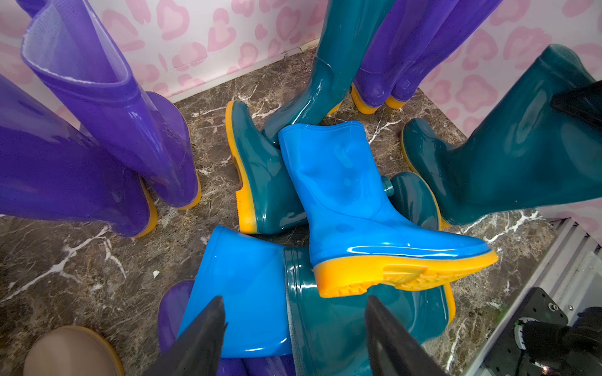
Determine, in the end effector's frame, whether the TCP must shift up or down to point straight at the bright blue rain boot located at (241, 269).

To aim directly at the bright blue rain boot located at (241, 269), the end effector must shift, in its own frame, down.

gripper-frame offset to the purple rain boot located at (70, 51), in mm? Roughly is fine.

Looks like 160 millimeters left, 102 millimeters up and 113 millimeters forward.

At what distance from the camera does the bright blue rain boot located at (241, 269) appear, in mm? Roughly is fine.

Estimated at 301 millimeters.

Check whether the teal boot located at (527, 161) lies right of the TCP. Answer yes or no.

yes

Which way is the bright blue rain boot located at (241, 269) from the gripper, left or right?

From what I can see, left.

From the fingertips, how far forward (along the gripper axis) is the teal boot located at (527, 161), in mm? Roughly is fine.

The teal boot located at (527, 161) is 216 millimeters ahead.

